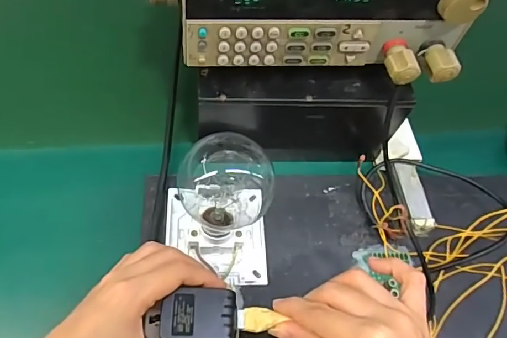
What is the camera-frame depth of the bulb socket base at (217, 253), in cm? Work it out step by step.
Edges: (165, 224), (266, 260)
Physical span parallel to the image plane: about 9.5 cm
Apparent span = sqrt((266 - 165)^2 + (260 - 224)^2) = 107 px
Focal length: about 430 px
Distance = focal length * physical span / apparent span = 430 * 9.5 / 107 = 38.2 cm
